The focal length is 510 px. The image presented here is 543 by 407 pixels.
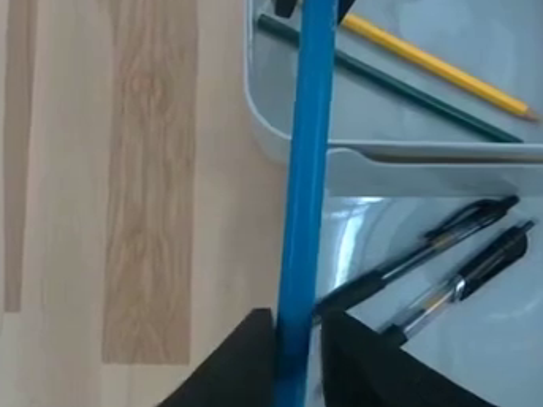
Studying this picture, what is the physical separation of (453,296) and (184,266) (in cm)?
14.4

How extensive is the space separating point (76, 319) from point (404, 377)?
0.232 meters

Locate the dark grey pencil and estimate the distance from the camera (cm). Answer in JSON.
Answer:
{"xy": [420, 100], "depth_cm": 29.6}

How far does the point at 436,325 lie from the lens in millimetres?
278

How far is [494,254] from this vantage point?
0.277 metres

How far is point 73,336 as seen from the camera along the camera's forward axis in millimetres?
264

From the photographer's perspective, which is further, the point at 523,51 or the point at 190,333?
the point at 523,51

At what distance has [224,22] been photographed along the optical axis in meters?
0.299

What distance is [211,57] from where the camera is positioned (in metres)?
0.295

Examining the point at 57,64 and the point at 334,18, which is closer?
the point at 334,18

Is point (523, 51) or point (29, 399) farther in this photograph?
point (523, 51)

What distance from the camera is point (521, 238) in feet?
0.923

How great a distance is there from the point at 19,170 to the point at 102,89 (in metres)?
0.063

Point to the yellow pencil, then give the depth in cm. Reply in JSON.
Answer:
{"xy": [436, 60], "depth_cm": 29.6}

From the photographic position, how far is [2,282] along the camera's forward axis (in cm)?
26.4

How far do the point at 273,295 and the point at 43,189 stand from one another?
13.7cm

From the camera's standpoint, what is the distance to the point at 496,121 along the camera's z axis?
30.0 cm

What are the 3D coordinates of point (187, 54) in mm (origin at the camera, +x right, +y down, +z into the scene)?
(-48, -83, 294)

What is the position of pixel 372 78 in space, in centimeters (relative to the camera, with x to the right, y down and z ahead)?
(5.6, -6.9, 29.5)
